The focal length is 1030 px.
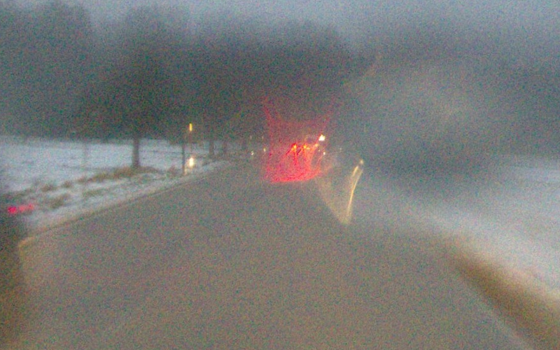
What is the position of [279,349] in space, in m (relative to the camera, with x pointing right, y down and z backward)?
(0.00, 1.26, -7.83)

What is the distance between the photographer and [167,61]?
54.1 m

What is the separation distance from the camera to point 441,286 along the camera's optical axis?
1099cm

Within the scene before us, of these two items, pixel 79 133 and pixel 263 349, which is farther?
pixel 79 133

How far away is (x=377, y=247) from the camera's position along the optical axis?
15.1 m

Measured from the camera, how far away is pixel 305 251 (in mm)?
14936

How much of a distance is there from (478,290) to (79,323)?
14.0ft

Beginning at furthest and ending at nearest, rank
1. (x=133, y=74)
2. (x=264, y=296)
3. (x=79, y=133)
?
(x=133, y=74) → (x=79, y=133) → (x=264, y=296)

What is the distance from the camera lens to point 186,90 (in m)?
55.9

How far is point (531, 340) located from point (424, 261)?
5.67m

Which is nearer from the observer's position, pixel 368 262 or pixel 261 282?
pixel 261 282

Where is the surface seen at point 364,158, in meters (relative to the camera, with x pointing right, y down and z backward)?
(4.01, -0.77, -48.30)

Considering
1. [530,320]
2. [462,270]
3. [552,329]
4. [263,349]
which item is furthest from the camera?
[462,270]

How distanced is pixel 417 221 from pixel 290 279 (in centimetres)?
909

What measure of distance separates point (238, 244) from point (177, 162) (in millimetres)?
32973

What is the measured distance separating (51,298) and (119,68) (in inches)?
1819

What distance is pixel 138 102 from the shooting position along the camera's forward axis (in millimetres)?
52339

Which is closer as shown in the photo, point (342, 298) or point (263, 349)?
point (263, 349)

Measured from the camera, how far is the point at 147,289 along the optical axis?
34.9ft

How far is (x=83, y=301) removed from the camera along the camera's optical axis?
1048cm

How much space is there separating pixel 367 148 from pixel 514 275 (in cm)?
3627

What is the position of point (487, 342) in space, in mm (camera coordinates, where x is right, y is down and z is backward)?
(1627, 1256, -8041)

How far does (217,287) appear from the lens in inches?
439
